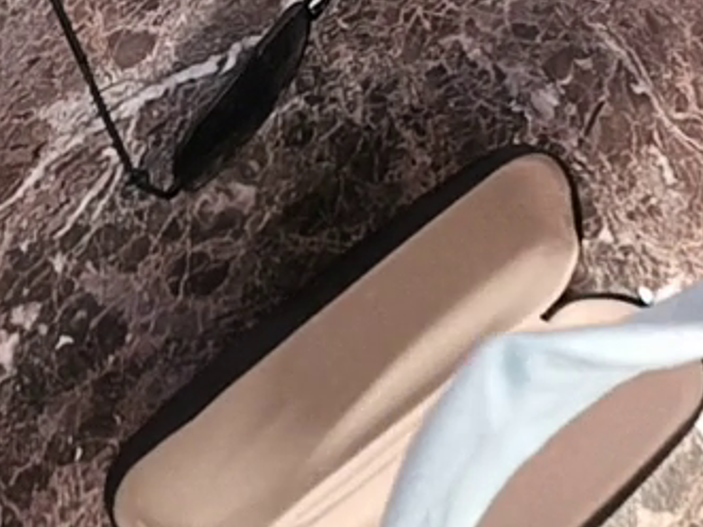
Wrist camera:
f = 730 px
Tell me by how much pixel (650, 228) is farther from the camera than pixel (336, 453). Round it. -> 0.04 m
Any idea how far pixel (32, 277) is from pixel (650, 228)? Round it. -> 0.21 m
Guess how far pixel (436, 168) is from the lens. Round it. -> 0.24 m
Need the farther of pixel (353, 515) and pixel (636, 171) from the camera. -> pixel (636, 171)
